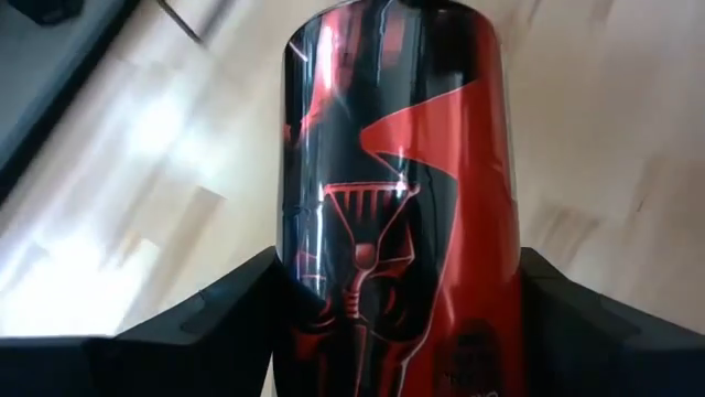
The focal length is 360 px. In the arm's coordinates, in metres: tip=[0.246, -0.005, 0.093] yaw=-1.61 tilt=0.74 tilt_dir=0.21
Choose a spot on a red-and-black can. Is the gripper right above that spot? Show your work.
Red-and-black can: at (397, 145)
Where the gripper would land: (388, 264)
Error right in the image: about 0.008 m
Error up in the image: about 0.016 m
Image right, in the arm's axes = (cos(yaw), sin(yaw)) = (cos(-1.61), sin(-1.61)) = (-0.039, -0.999)
Image up, in the arm's axes = (-sin(yaw), cos(yaw)) = (0.999, -0.039)
Move = error right * image right + error up * image up = 0.008 * (-0.039, -0.999) + 0.016 * (0.999, -0.039) = (0.016, -0.009) m
Target = tip + move = (0.246, -0.005) + (0.016, -0.009) = (0.262, -0.014) m
Distance to move = sqrt(0.016^2 + (-0.009)^2) = 0.018 m
Lined up (within 0.02 m)? 0.018 < 0.02, so yes
